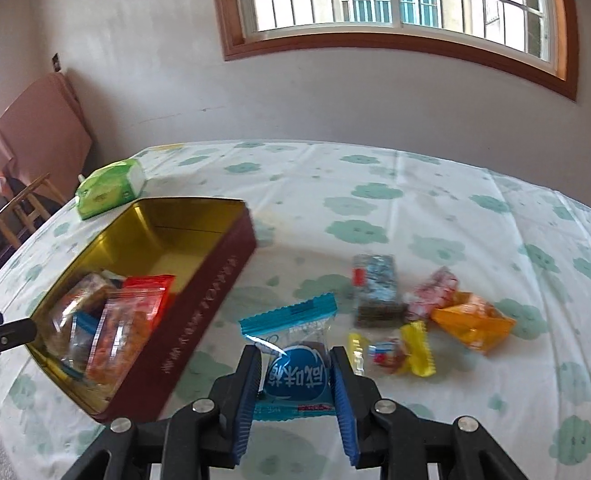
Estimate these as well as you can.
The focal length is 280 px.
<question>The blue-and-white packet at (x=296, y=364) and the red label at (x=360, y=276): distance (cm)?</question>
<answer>Approx. 12.9 centimeters</answer>
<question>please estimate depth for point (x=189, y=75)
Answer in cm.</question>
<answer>Approx. 122.7 centimeters</answer>
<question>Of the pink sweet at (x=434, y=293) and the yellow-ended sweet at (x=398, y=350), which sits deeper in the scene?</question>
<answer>The pink sweet</answer>
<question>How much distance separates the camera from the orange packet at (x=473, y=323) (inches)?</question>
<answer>Approx. 6.4 inches</answer>
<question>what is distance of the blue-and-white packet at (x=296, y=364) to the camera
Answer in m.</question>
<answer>Approx. 0.097 meters</answer>
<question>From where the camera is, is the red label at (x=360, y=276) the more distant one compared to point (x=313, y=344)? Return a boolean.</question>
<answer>True</answer>
